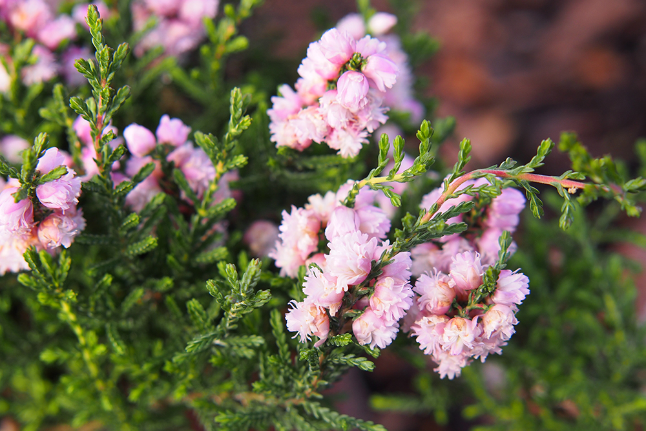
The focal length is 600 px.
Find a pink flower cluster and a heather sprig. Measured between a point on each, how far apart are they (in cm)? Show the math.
Pink flower cluster: at (343, 267), depth ≈ 8.4 cm
Heather sprig: at (102, 94), depth ≈ 9.1 cm
Gap in the image plane ≈ 4.5 cm
Depth gap = 9.1 - 8.4 = 0.7 cm
Total distance = √(gap in the image plane² + depth gap²) = √(4.5² + 0.7²) = 4.6 cm
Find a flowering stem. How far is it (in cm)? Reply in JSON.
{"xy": [504, 175], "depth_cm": 8.6}
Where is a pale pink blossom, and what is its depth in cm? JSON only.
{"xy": [351, 258], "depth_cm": 8.4}
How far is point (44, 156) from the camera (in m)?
0.089
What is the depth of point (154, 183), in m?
0.111
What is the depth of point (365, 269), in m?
0.085
